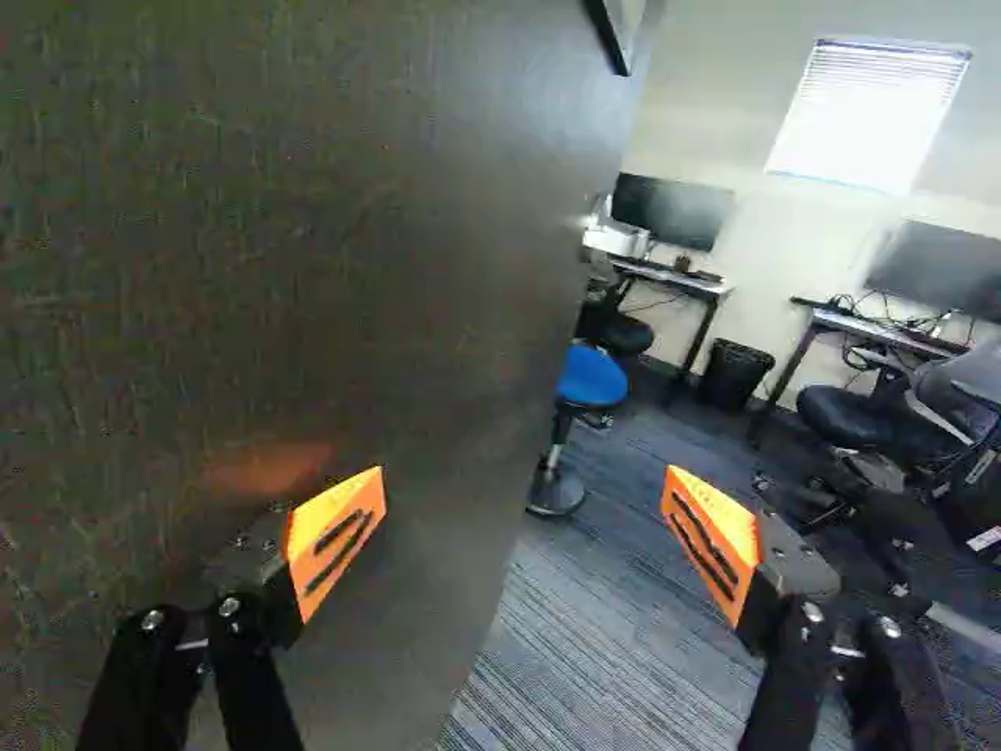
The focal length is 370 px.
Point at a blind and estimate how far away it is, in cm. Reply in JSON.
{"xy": [868, 114], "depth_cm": 184.3}
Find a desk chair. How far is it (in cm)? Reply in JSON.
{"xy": [845, 420], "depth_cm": 129.7}
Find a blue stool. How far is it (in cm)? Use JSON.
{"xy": [593, 380], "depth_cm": 114.5}
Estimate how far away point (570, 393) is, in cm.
108.4
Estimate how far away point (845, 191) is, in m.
1.985
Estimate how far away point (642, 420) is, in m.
2.126
